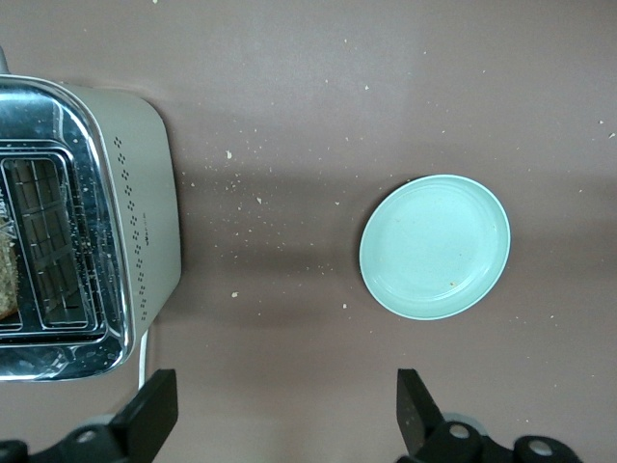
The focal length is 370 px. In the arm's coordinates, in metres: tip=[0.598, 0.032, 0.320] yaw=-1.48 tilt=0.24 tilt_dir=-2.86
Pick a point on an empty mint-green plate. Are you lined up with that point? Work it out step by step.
Empty mint-green plate: pixel (437, 246)
Going straight down, the gripper lands at: (290, 202)
Error right in the picture ≈ 0.194 m
Error up in the picture ≈ -0.065 m
Picture right, in the arm's axes = (cos(yaw), sin(yaw)) = (cos(-1.48), sin(-1.48)) = (0.091, -0.996)
Picture up, in the arm's axes = (-sin(yaw), cos(yaw)) = (0.996, 0.091)
Move = error right × picture right + error up × picture up = 0.194 × (0.091, -0.996) + (-0.065) × (0.996, 0.091) = (-0.047, -0.199) m
Target = tip + move = (0.598, 0.032) + (-0.047, -0.199) = (0.551, -0.167) m
Distance to move = √((-0.047)² + (-0.199)²) = 0.204 m
Lined up (within 0.02 m)? 0.204 ≥ 0.02, so no
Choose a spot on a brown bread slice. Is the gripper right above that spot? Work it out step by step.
Brown bread slice: pixel (7, 274)
Going straight down, the gripper lands at: (290, 202)
Error right in the picture ≈ -0.220 m
Error up in the picture ≈ -0.006 m
Picture right, in the arm's axes = (cos(yaw), sin(yaw)) = (cos(-1.48), sin(-1.48)) = (0.091, -0.996)
Picture up, in the arm's axes = (-sin(yaw), cos(yaw)) = (0.996, 0.091)
Move = error right × picture right + error up × picture up = -0.220 × (0.091, -0.996) + (-0.006) × (0.996, 0.091) = (-0.026, 0.219) m
Target = tip + move = (0.598, 0.032) + (-0.026, 0.219) = (0.572, 0.251) m
Distance to move = √((-0.026)² + 0.219²) = 0.221 m
Lined up (within 0.02 m)? 0.221 ≥ 0.02, so no
